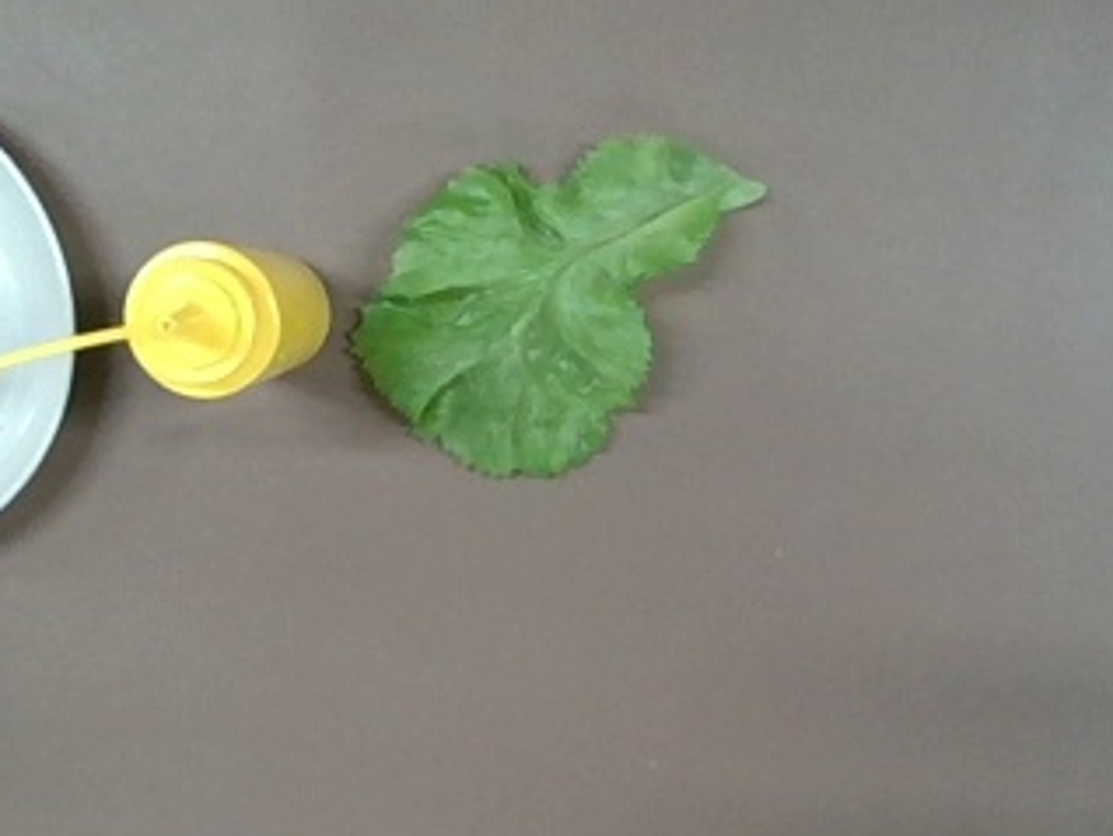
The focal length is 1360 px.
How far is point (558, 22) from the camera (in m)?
0.533
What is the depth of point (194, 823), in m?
0.594
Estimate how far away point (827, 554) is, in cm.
57.2
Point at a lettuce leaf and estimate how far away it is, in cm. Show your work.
Pixel: (505, 334)
Edge pixels: (437, 443), (629, 139)
Size in pixels = sqrt((629 - 437)^2 + (443 - 139)^2) = 360 px
Real size: about 14.3 cm
Distance = focal length * real size / size in pixels = 1360 * 14.3 / 360 = 54.0 cm
